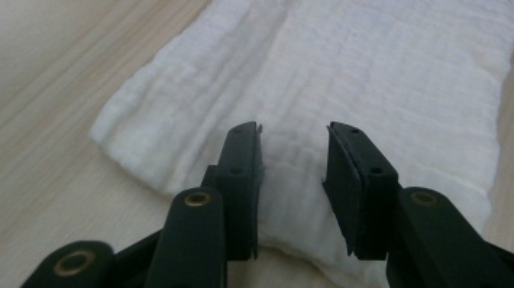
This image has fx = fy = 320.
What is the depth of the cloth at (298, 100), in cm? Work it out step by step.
Real size ≈ 15.9 cm
Edge pixels: (138, 71), (495, 137)
Size in the image = √((495 - 138)² + (137 - 71)²) = 363 px
Depth = focal length · real size / size in the image = 320 · 15.9 / 363 = 14.0 cm
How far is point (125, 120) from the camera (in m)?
0.114
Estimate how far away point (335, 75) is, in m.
0.140
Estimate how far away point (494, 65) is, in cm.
16.3
